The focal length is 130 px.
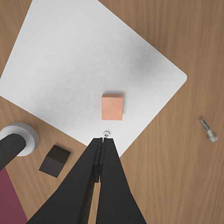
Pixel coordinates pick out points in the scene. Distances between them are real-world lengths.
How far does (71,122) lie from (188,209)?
48.1 cm

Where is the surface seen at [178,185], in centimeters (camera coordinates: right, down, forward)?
(20.6, 22.9, 40.5)

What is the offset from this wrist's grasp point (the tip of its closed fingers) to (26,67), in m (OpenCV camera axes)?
(-0.183, -0.124, 0.192)

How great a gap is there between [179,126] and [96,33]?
296 millimetres

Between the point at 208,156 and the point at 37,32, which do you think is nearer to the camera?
the point at 37,32

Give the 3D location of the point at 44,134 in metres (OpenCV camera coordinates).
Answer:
(-0.179, 0.060, 0.347)

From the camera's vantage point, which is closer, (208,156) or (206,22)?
(206,22)

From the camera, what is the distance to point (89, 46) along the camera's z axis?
0.28m

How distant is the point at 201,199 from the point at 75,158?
42.6 cm

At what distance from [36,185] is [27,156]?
10.9 cm

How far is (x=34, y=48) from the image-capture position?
277mm

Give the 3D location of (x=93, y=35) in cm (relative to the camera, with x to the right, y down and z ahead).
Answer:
(-3.9, -15.7, 26.9)

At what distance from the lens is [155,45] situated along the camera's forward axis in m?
0.28

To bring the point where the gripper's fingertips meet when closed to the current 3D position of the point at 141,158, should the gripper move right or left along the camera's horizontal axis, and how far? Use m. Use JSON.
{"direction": "right", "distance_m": 0.090}

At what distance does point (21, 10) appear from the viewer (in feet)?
0.84

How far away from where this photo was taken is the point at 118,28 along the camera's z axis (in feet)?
0.87

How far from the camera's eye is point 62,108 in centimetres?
32.0

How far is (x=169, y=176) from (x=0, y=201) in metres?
1.90

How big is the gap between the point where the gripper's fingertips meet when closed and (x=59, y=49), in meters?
0.26

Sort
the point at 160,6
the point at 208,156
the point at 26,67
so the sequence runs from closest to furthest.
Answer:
the point at 160,6 < the point at 26,67 < the point at 208,156

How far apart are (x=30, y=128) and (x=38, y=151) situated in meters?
0.08

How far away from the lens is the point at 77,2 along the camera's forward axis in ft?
0.82

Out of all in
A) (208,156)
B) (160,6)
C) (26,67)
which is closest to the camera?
(160,6)

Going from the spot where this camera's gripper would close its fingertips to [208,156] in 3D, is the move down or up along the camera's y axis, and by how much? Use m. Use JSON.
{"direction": "down", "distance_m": 0.101}

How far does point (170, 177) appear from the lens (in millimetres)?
395

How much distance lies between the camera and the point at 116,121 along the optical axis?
0.33m

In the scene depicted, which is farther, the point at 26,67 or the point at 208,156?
the point at 208,156
